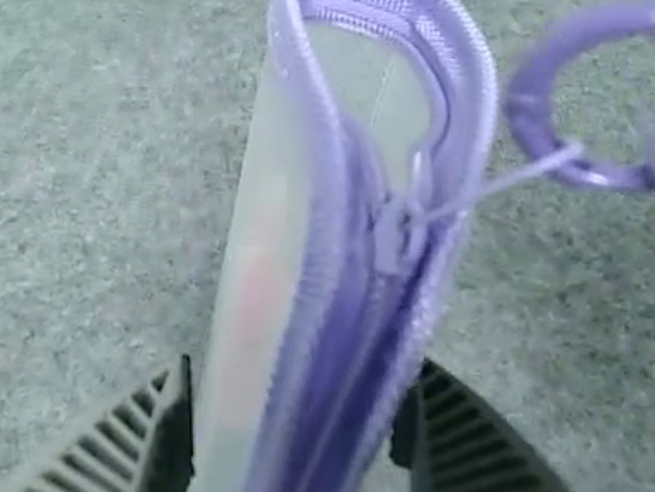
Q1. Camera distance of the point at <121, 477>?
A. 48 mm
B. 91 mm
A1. B

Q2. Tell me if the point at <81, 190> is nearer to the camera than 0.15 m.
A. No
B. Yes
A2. A

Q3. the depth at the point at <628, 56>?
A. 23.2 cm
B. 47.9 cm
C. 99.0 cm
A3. B

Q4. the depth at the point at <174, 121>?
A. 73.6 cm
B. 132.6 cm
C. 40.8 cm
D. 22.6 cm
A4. C

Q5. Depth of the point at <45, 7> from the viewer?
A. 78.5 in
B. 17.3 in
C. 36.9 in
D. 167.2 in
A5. B

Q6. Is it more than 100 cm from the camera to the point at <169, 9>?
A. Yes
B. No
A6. B

